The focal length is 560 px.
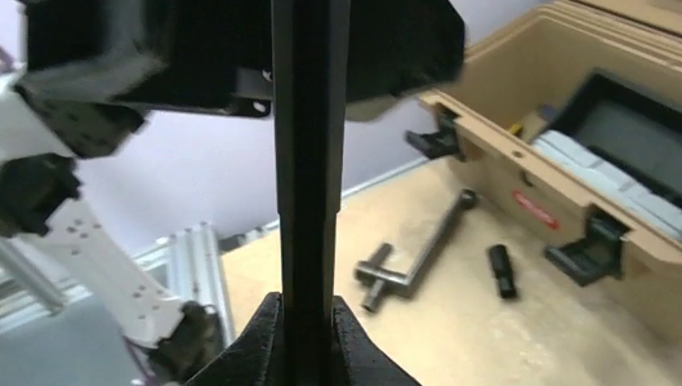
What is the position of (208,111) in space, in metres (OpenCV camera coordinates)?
(-0.042, -0.026, 0.179)

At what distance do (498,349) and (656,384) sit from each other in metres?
0.163

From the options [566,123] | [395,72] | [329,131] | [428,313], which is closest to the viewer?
[329,131]

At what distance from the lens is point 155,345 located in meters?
0.613

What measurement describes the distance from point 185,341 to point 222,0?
0.542 m

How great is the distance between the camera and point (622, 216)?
530mm

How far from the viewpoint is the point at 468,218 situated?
0.813m

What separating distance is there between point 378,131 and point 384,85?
790mm

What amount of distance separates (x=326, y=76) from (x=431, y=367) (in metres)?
0.634

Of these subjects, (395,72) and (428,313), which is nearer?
(395,72)

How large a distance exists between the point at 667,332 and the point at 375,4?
0.595 meters

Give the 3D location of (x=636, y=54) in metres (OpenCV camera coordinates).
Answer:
(0.354, -0.165, 0.700)

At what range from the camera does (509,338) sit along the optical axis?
66.1cm

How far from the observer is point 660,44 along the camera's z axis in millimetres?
683

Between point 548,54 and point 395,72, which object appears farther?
point 548,54

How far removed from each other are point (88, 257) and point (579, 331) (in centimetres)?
54.4

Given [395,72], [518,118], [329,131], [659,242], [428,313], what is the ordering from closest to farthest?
[329,131], [395,72], [659,242], [428,313], [518,118]

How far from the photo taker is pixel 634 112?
2.415ft

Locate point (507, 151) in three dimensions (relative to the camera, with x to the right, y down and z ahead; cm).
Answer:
(18.4, -4.5, 63.7)

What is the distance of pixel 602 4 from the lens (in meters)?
0.761

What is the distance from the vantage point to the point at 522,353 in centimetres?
64.4

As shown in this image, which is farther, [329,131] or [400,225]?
[400,225]

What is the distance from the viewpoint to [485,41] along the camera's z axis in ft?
2.650
